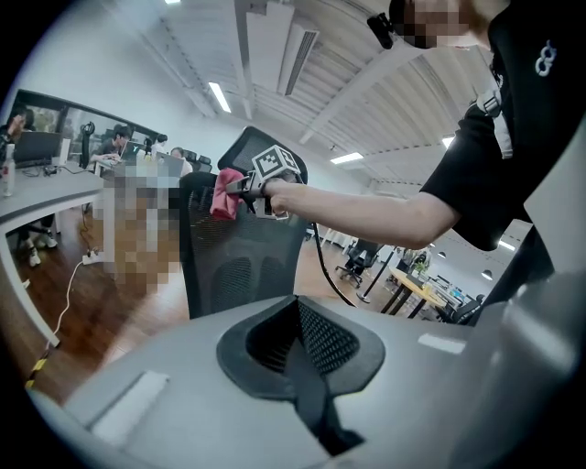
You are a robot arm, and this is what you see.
What's the z-distance of pixel 401,179 from the camera? Tell me briefly. Along the camera's viewing axis, pixel 401,179 is 3.33 m out.
distance from camera to pixel 359,204? Tell me briefly. In this image, the depth of pixel 359,204 is roughly 0.23 m.
What's the distance to pixel 230,114 from the camera position? Tell me briefly. From the viewpoint of this photo, pixel 230,114 is 3.06 m away.
What's the distance to pixel 256,111 from the camera position? Tell me briefly. The distance between the lens and pixel 256,111 is 3.11 m.
